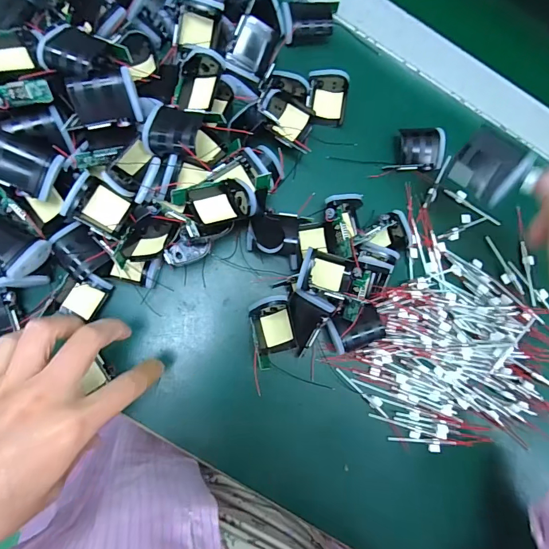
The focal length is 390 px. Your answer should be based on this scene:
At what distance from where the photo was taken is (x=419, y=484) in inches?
13.18

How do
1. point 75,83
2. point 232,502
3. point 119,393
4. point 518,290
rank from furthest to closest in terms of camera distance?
point 518,290, point 232,502, point 75,83, point 119,393

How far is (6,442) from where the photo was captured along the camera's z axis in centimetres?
19.2

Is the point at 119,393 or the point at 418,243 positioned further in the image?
the point at 418,243

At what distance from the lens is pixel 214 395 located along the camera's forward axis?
0.336m

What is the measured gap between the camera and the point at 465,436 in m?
0.339

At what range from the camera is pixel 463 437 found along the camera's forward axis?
33.9 centimetres

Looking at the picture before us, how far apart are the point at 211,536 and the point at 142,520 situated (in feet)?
0.123

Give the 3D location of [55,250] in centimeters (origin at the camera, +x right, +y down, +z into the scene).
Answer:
(-16.6, -1.8, 29.6)

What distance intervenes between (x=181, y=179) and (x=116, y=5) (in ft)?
0.459

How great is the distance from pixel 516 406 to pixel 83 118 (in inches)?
16.53

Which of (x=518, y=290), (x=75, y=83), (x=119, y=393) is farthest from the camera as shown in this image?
(x=518, y=290)

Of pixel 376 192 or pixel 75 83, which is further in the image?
pixel 376 192

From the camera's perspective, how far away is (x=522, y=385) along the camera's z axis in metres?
0.345

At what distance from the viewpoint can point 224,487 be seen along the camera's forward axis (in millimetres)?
331

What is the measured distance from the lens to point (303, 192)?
13.57 inches

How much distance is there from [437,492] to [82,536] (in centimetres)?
28.4

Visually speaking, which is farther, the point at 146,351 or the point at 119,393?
the point at 146,351

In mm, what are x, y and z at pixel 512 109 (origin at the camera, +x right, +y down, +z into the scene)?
(236, -164, 387)

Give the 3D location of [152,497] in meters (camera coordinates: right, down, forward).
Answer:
(-0.070, 0.129, 0.225)

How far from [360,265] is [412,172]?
4.36 inches

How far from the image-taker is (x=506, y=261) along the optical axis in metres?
0.358

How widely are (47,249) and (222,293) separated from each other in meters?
0.136
